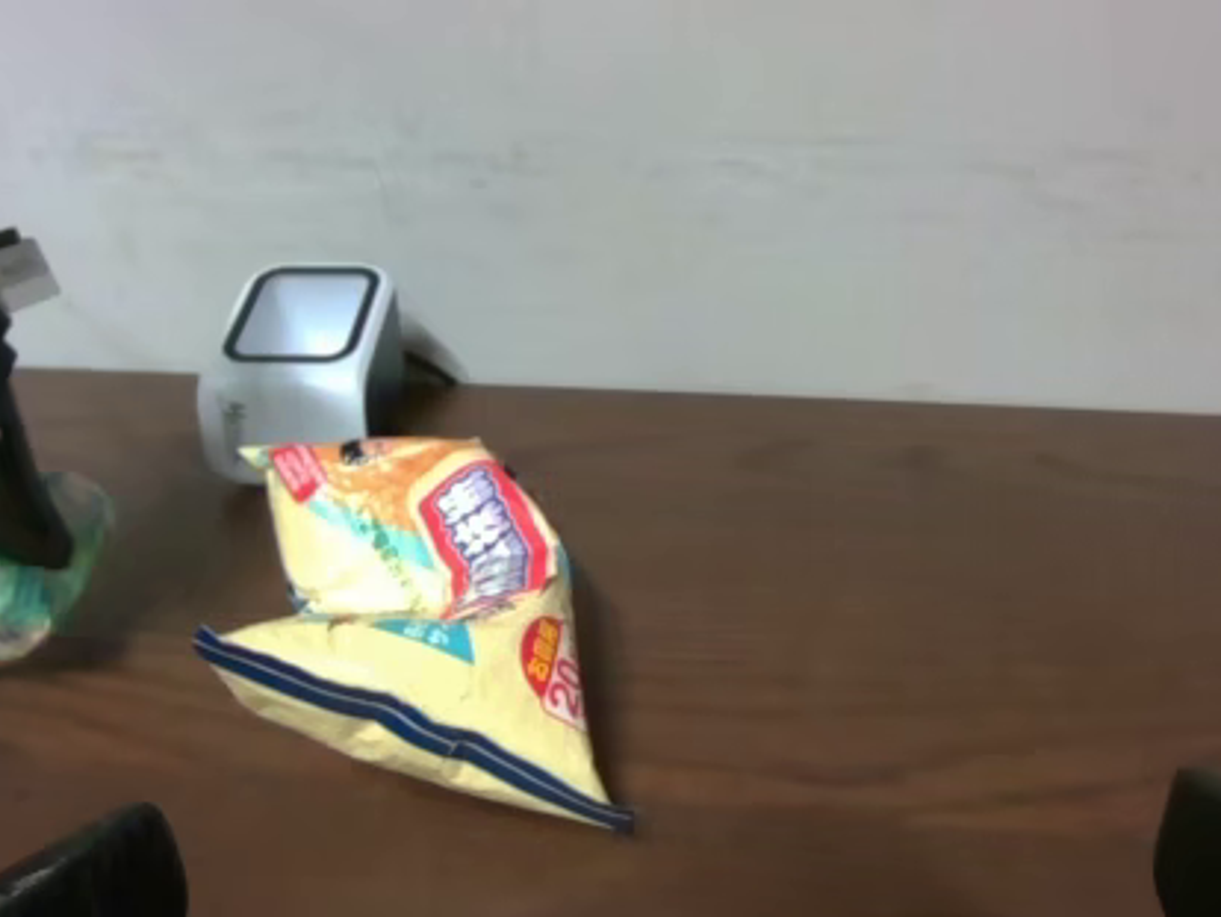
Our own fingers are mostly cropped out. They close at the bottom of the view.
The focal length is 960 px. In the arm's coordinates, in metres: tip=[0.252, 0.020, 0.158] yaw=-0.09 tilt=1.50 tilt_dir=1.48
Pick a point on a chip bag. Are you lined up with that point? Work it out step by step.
Chip bag: pixel (417, 664)
Where the gripper would land, going straight down: below the image
Offset right in the image ~ -0.070 m
Offset up in the image ~ 0.158 m
Image right, in the arm's axes = (cos(yaw), sin(yaw)) = (cos(-0.09), sin(-0.09)) = (0.996, -0.090)
Image up, in the arm's axes = (-sin(yaw), cos(yaw)) = (0.090, 0.996)
Move = offset right * image right + offset up * image up = -0.070 * (0.996, -0.090) + 0.158 * (0.090, 0.996) = (-0.056, 0.164) m
Goal = tip + move = (0.252, 0.020) + (-0.056, 0.164) = (0.196, 0.184) m
Length of the move = sqrt((-0.056)**2 + 0.164**2) = 0.173 m
Lined up (within 0.02 m)? 0.173 >= 0.02, so no
